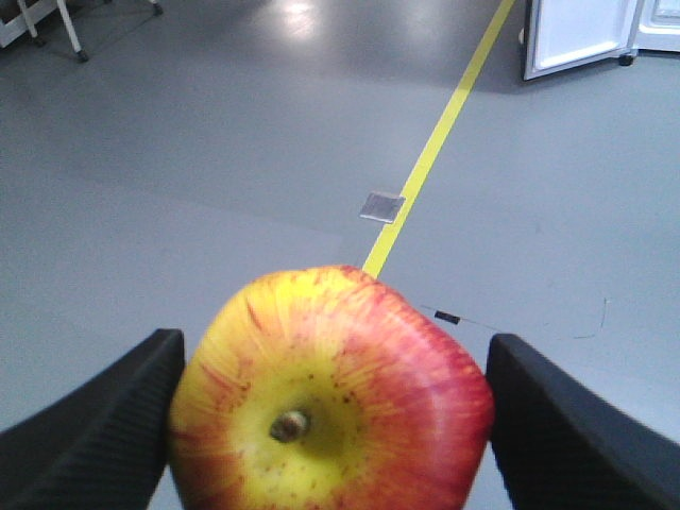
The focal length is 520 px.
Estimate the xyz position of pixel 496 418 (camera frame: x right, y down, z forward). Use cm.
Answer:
(3.5, 4.0, 11.6)

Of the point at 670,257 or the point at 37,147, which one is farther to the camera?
the point at 37,147

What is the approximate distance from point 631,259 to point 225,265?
1.143 m

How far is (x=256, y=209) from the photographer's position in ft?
5.832

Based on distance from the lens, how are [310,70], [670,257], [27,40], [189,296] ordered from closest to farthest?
[670,257] → [189,296] → [310,70] → [27,40]

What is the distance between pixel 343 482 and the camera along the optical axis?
10.5 centimetres

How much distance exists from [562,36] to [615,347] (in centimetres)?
108.0

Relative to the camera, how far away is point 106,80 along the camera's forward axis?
2.604m

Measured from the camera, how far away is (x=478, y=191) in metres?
1.634

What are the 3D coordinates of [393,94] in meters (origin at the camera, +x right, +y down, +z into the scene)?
(0.216, -0.566, 2.063)

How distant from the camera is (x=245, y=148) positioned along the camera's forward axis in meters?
2.020

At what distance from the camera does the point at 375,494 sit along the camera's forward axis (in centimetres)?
10.3

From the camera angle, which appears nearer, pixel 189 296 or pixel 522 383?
pixel 522 383

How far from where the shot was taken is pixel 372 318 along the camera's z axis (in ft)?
0.367

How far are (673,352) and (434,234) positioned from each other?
653 mm

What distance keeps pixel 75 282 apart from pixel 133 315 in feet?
0.956

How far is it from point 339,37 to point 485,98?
84.8 centimetres

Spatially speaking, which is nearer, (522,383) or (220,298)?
(522,383)

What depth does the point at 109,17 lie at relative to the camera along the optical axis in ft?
10.215

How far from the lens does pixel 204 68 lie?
98.43 inches

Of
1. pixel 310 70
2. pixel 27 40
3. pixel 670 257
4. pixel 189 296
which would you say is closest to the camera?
pixel 670 257

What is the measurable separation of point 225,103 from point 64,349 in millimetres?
1194

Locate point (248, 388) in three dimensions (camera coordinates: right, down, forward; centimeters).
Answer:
(-1.9, 3.2, 11.0)
